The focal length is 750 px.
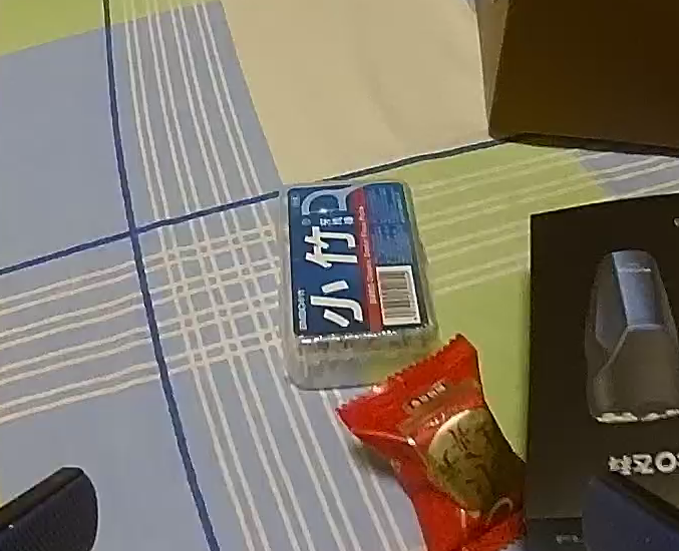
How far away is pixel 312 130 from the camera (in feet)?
1.205

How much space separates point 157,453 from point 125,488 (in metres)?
0.018

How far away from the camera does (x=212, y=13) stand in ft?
1.430

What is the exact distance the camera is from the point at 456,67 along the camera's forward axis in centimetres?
38.9

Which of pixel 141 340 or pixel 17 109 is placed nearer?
pixel 141 340

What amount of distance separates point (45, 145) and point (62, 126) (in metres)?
0.015

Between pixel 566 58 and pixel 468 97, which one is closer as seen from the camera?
pixel 566 58

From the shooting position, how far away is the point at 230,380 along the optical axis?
28.3 cm

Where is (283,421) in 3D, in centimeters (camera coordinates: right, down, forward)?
(-2.1, 5.4, 27.3)

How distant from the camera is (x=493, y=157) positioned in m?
0.349

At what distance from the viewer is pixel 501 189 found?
337 mm

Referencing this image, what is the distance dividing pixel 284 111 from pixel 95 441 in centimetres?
19.4

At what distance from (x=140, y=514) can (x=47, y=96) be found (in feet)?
0.834

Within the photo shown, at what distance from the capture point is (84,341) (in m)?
0.295

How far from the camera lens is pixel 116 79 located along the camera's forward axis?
401 mm

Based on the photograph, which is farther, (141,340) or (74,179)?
(74,179)

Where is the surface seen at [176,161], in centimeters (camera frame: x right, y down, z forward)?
(-8.0, -5.6, 36.0)
